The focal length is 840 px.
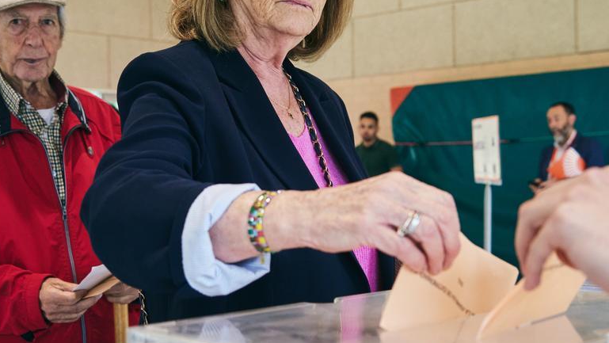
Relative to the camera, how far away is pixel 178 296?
100 cm

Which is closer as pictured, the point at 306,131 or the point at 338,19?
the point at 306,131

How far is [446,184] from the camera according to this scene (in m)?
7.75

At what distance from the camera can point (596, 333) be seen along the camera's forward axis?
2.69 feet

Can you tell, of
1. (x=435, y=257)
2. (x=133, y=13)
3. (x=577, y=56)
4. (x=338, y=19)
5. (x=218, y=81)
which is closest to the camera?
(x=435, y=257)

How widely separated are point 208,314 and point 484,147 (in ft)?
14.4

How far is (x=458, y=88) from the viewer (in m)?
7.66

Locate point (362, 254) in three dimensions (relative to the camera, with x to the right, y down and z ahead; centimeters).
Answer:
(9, 13, 132)

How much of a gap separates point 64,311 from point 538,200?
1.55 meters

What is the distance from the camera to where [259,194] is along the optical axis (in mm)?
897

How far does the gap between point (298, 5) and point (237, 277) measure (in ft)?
2.06

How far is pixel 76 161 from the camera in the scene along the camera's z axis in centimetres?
240

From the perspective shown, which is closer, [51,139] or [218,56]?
[218,56]

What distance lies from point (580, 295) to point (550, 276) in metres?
0.36

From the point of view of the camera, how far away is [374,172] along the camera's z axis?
8.00 m

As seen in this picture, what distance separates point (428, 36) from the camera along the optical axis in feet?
27.0

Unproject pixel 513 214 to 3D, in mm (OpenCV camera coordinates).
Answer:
(1813, 371, 7345)

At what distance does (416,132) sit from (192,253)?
23.8ft

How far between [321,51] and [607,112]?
18.6 ft

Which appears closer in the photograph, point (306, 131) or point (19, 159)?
point (306, 131)

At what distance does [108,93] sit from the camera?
8752 mm

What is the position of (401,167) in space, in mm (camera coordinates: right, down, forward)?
(933, -38, 8101)

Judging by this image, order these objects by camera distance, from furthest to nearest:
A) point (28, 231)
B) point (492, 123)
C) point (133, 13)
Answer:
1. point (133, 13)
2. point (492, 123)
3. point (28, 231)
